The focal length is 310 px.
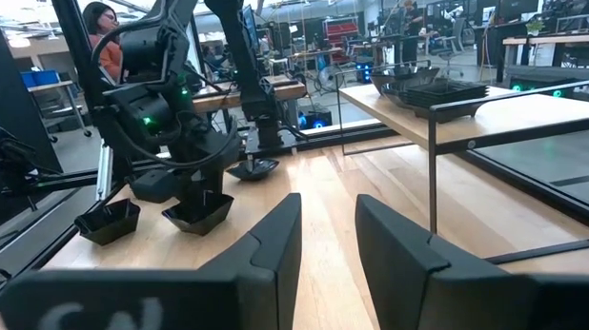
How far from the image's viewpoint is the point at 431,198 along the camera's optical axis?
0.308 m

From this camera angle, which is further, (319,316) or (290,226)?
(319,316)

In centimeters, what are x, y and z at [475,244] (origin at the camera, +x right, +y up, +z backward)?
(21.6, -9.6, -36.7)

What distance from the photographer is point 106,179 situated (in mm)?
686

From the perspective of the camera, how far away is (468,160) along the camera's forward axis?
1.942ft

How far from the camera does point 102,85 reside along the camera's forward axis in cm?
71.3

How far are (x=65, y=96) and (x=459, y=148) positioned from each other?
4.342 meters

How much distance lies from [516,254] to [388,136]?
1.593 ft

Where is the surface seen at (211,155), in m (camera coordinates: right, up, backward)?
(-0.116, 0.013, -0.432)

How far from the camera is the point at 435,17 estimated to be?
141.87 inches

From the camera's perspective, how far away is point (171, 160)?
1.442ft

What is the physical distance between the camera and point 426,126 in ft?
1.117

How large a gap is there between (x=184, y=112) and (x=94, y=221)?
0.907 ft

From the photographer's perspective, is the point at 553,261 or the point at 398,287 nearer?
the point at 398,287

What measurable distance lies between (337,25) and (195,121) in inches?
133.54

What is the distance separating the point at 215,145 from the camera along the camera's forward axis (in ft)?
1.461

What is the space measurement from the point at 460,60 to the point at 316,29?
1775 millimetres

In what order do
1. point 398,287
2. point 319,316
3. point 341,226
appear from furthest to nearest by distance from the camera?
point 341,226, point 319,316, point 398,287

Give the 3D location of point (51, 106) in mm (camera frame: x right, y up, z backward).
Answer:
(-2726, 653, -3472)

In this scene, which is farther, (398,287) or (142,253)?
(142,253)

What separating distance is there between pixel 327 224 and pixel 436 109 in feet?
0.742

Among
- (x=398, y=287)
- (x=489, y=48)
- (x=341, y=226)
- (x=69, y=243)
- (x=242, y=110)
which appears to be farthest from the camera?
(x=489, y=48)

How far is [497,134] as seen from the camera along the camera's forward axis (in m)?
0.282
